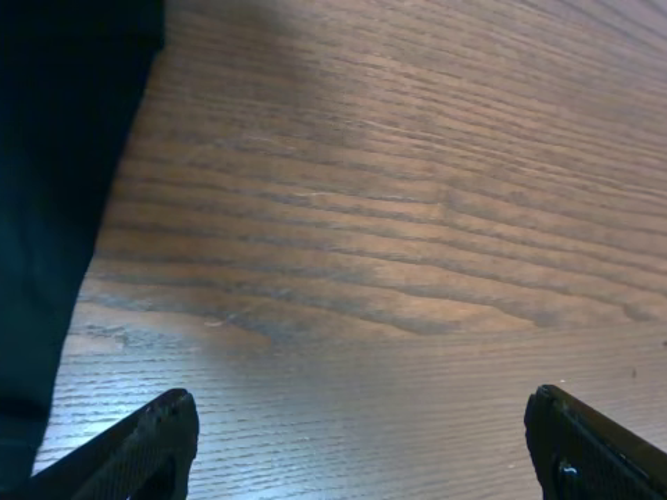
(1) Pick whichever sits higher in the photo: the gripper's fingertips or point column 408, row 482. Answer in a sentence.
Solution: In the photo, the gripper's fingertips appear higher than point column 408, row 482.
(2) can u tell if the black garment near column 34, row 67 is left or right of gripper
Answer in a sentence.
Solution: The answer is left.
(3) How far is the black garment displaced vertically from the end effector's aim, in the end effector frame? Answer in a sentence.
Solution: Shift 6.0 centimeters up to line up.
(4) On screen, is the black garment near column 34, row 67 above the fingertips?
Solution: Yes.
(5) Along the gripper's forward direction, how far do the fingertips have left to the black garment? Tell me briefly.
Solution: Roughly 10.7 centimeters.
